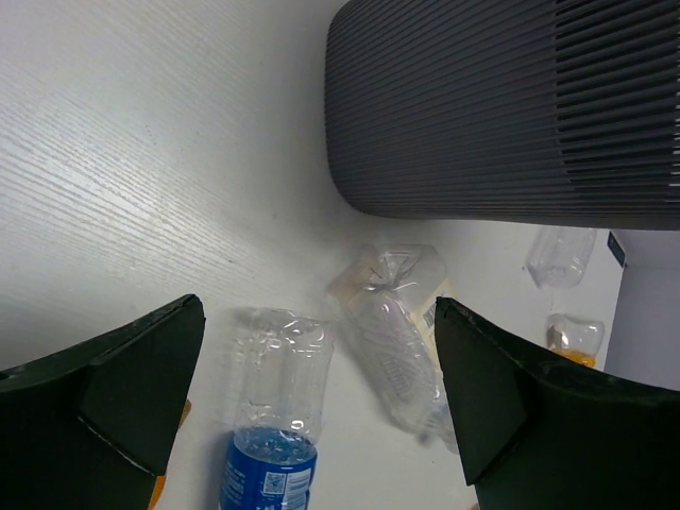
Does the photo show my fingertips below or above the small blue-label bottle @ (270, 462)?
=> Above.
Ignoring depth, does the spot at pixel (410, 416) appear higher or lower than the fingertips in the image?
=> Lower.
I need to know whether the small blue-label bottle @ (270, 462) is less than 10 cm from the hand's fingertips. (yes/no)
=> No.
